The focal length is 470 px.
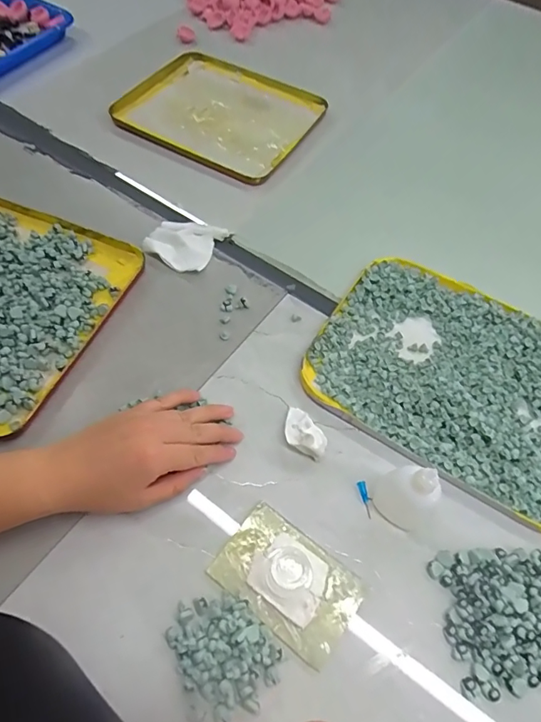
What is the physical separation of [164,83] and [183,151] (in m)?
0.147

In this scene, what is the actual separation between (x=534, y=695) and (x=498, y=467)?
16.2 cm

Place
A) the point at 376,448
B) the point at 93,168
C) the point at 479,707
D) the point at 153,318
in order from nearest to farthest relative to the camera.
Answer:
the point at 479,707 → the point at 376,448 → the point at 153,318 → the point at 93,168

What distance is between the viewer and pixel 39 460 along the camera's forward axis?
35.5 cm

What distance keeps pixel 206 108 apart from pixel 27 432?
520 millimetres

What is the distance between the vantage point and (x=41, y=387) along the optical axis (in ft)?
1.426

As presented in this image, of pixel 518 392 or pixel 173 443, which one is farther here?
pixel 518 392

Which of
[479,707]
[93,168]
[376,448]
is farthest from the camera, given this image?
[93,168]

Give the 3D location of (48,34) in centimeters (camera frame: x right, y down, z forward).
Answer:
(-35.3, -51.9, 75.4)

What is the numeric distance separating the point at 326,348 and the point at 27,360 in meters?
0.287

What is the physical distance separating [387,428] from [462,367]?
0.338 feet

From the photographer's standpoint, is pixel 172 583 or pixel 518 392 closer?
pixel 172 583

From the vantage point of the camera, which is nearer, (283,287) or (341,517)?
(341,517)

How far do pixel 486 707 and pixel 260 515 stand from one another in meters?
0.204

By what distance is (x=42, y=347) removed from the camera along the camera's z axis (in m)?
0.457

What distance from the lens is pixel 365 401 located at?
43.8 cm

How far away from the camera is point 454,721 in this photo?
0.324 metres

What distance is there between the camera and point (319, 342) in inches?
18.47

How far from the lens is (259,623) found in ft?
1.127

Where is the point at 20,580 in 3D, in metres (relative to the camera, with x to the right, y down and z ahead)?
(-0.189, 0.166, 0.359)

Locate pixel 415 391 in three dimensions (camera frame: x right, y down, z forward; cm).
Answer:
(13.3, 2.8, 43.4)

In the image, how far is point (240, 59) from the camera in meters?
0.807

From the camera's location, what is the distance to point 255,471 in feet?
1.336
